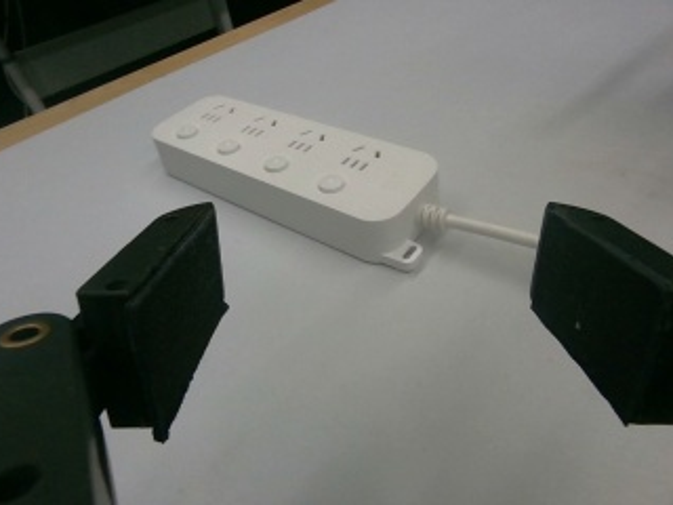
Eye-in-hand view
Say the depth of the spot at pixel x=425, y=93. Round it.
Approx. 38 cm.
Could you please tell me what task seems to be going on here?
The open gripper seems to be facing a white power strip on a table, perhaps to interact with it.
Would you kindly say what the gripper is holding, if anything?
The gripper does not appear to be holding anything.
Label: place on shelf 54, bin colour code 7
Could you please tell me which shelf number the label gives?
Shelf 54
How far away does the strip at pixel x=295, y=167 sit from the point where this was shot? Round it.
Approx. 27 cm.
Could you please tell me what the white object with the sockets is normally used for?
Powering several electrical devices
